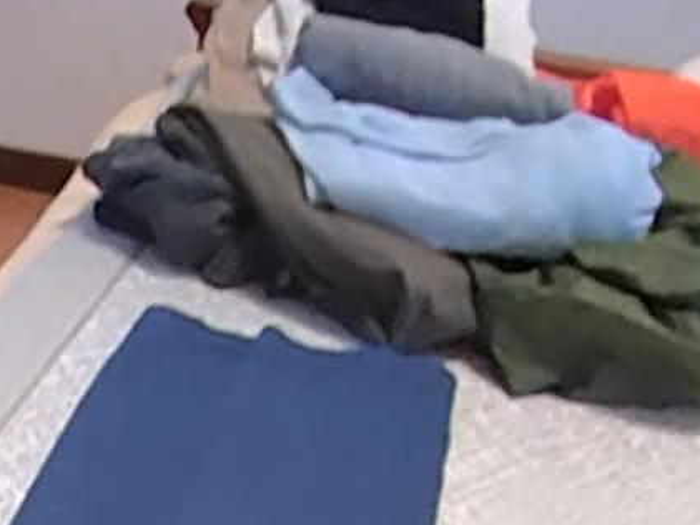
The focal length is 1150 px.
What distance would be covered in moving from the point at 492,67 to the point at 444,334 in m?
0.268

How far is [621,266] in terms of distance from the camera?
73.3 centimetres

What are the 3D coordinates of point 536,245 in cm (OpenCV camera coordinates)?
(12.0, -1.1, 75.2)

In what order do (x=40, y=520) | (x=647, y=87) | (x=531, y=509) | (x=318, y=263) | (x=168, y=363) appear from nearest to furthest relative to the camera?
(x=40, y=520) → (x=531, y=509) → (x=168, y=363) → (x=318, y=263) → (x=647, y=87)

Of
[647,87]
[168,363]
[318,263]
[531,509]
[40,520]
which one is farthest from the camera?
[647,87]

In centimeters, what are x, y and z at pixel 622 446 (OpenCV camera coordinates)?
(15.7, 10.6, 68.0)

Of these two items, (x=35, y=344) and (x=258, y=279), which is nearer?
(x=35, y=344)

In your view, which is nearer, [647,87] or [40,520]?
[40,520]

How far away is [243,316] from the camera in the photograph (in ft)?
2.462

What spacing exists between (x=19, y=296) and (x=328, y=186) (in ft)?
0.721

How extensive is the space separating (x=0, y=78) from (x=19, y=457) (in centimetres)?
123.7

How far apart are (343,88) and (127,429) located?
0.350m

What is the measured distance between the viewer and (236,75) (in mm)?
1026

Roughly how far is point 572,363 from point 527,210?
0.113 meters

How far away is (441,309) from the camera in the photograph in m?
0.724

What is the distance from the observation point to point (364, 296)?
729 mm

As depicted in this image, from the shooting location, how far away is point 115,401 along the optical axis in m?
0.644

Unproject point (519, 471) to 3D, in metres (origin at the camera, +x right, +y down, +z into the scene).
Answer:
(0.093, 0.115, 0.645)

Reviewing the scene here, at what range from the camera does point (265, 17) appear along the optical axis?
1.058 m

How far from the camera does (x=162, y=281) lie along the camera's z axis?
78.5cm

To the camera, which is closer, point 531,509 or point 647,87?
point 531,509

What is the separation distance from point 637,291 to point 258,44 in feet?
1.578

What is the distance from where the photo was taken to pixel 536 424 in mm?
693
